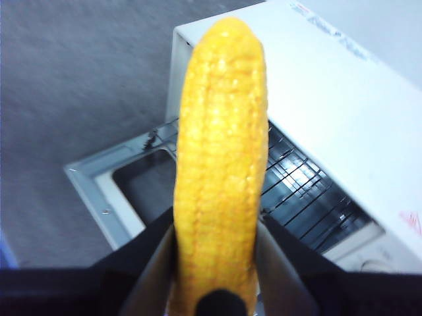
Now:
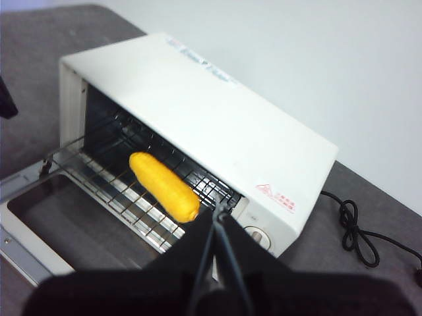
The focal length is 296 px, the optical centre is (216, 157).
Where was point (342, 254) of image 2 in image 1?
out of view
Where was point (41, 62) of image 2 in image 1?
[158, 30]
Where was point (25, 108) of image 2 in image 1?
[139, 77]
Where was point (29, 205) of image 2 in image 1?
[130, 176]
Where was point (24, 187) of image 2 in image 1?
[128, 159]
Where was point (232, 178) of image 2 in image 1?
[364, 195]
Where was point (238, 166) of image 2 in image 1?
[373, 179]
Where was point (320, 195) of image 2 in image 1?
out of view
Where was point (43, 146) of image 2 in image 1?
[151, 117]
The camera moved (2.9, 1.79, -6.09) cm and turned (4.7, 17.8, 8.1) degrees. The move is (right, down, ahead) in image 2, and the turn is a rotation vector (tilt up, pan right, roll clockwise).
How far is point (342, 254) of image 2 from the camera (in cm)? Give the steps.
In image 1: out of view, so can't triangulate
Estimated depth ≈ 59.5 cm
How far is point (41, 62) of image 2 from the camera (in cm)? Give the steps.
In image 1: (158, 30)
Lens distortion: small
With the camera's turn undone = (158, 30) rotated by (-4.7, -17.8, -8.1) degrees = (38, 61)
Disparity in x = 38 − 41 = -3 px, too small to triangulate
Estimated depth ≈ 67.7 cm
